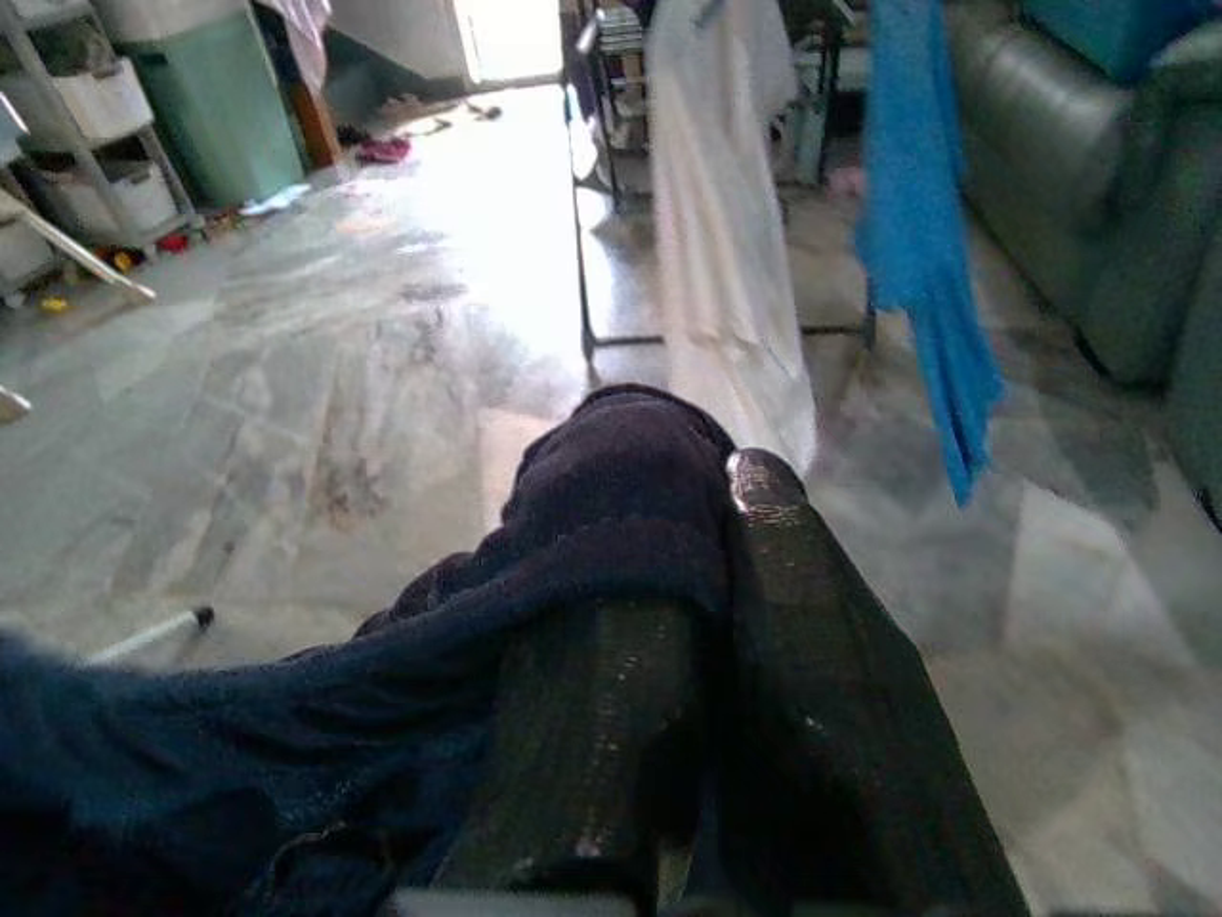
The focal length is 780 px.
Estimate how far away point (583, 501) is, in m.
0.071
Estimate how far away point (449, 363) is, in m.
1.596
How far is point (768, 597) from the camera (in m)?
0.063
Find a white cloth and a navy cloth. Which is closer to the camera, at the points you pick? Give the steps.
White cloth: at (722, 77), depth ≈ 85.0 cm
Navy cloth: at (340, 749), depth ≈ 10.0 cm
Compare the depths: 10.0 < 85.0
Closer: navy cloth
